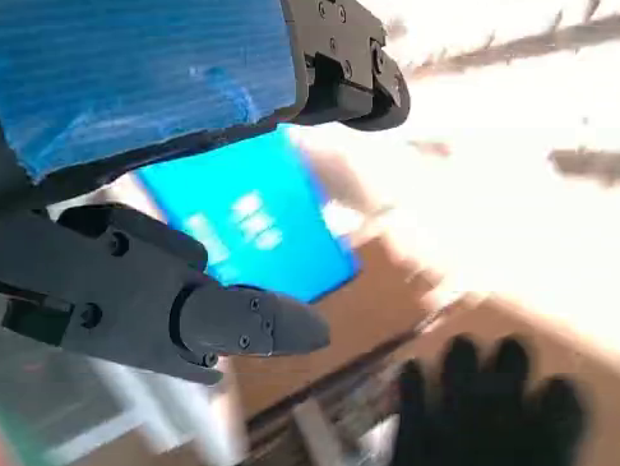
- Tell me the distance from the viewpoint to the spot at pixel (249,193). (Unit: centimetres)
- The spot at pixel (249,193) sits about 111.2 cm away.
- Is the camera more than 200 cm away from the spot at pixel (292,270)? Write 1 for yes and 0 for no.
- 0
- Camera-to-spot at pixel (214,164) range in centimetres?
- 106.8 cm.
